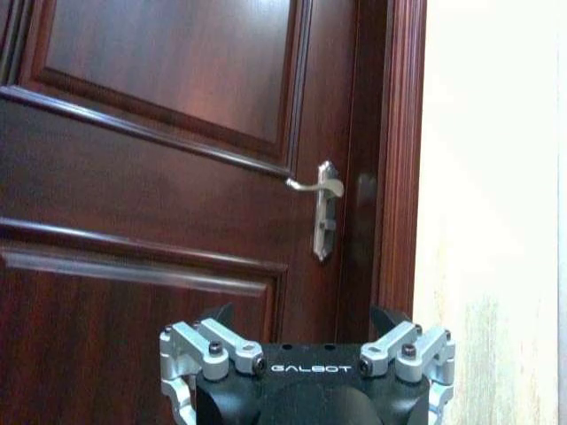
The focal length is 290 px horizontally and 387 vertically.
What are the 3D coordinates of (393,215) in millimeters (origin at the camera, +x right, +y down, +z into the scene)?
(189, -1, 509)

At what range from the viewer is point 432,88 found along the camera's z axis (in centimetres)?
60.5

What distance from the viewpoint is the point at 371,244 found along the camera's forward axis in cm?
51.7

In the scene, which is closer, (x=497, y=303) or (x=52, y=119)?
(x=52, y=119)

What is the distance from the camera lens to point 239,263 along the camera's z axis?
1.640 ft

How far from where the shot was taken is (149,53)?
46.2cm

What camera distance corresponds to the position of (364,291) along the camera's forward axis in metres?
0.514

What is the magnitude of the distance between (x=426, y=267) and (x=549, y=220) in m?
0.475

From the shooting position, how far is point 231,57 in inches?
20.54

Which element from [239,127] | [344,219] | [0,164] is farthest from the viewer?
[344,219]

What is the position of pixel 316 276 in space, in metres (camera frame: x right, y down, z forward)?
(0.058, 0.088, 0.561)

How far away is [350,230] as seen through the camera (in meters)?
0.568

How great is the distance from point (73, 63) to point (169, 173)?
0.174 metres

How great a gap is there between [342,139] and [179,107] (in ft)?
1.063

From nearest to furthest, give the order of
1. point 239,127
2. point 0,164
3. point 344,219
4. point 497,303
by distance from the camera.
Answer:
point 0,164
point 239,127
point 344,219
point 497,303

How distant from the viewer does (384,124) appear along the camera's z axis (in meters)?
0.532

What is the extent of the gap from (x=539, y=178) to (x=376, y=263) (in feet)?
1.934

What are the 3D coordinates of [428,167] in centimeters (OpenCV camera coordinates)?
(28.8, -7.5, 58.4)

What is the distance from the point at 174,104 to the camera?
472 mm

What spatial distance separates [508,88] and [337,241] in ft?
1.825

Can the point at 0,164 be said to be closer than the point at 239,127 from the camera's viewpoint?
Yes

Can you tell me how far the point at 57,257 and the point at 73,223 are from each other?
0.039 m

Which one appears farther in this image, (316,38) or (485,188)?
(485,188)
